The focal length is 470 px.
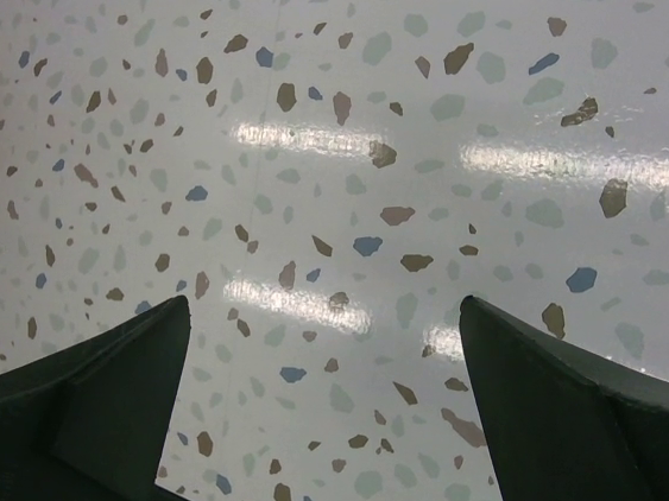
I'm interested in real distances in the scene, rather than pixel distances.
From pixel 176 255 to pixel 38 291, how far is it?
0.527 ft

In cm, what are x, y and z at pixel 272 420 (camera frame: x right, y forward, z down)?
(-4.3, 32.4, 11.9)

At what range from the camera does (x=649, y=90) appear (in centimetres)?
23.4

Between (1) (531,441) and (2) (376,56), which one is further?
(2) (376,56)

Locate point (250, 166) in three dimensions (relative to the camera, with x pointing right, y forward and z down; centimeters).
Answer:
(-5.8, 32.2, -5.8)

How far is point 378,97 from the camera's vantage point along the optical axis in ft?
0.939

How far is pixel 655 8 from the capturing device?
23.1 centimetres

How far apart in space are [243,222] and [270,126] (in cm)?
6.8

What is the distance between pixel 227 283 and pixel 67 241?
0.543 ft

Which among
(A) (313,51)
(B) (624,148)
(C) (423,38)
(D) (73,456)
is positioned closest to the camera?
(D) (73,456)

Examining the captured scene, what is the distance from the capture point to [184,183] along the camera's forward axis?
13.51 inches

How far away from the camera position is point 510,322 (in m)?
0.120

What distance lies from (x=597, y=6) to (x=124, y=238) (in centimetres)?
34.9

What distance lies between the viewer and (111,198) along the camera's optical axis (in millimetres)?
371

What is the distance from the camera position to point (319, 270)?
30.6cm

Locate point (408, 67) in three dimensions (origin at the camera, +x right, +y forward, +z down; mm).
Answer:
(44, 278, -109)

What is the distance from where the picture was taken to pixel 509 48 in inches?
10.13

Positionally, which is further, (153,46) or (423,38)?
(153,46)

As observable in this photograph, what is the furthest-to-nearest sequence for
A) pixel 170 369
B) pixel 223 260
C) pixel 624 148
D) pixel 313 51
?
1. pixel 223 260
2. pixel 313 51
3. pixel 624 148
4. pixel 170 369

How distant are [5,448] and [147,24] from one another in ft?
1.189

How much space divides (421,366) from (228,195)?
0.174m

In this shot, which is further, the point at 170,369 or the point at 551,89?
the point at 551,89

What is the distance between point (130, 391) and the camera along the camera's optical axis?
0.337ft
